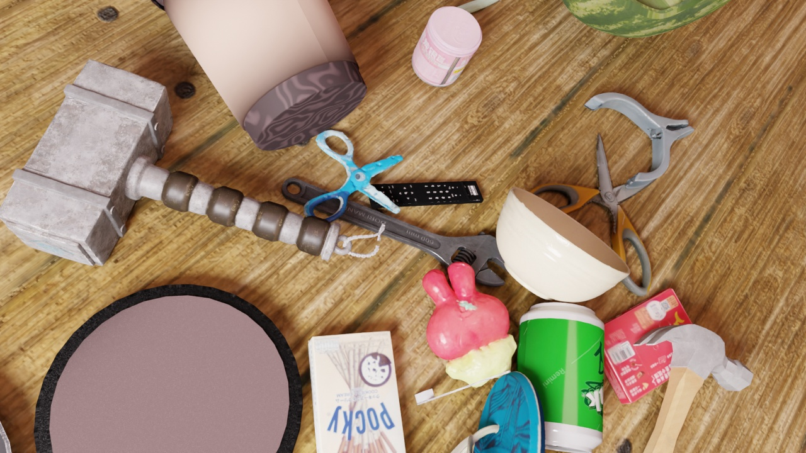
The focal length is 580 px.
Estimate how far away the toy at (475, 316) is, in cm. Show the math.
Edges: (469, 264), (469, 384)
Real span across the view ≈ 12.6 cm
Apparent span = 384 - 264 = 120 px
Depth = focal length · real span / apparent span = 580 · 12.6 / 120 = 60.9 cm
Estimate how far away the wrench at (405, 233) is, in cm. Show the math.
Edges: (282, 183), (502, 280)
Real span across the view ≈ 26.7 cm
Apparent span = √((502 - 282)² + (280 - 183)²) = 240 px
Depth = focal length · real span / apparent span = 580 · 26.7 / 240 = 64.5 cm
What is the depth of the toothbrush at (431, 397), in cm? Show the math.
Edges: (415, 399), (508, 370)
Real span across the view ≈ 8.7 cm
Apparent span = √((508 - 415)² + (399 - 370)²) = 97 px
Depth = focal length · real span / apparent span = 580 · 8.7 / 97 = 52.0 cm
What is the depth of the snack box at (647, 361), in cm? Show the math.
Edges: (604, 371), (691, 322)
Real span across the view ≈ 11.7 cm
Apparent span = √((691 - 604)² + (371 - 322)²) = 100 px
Depth = focal length · real span / apparent span = 580 · 11.7 / 100 = 67.9 cm
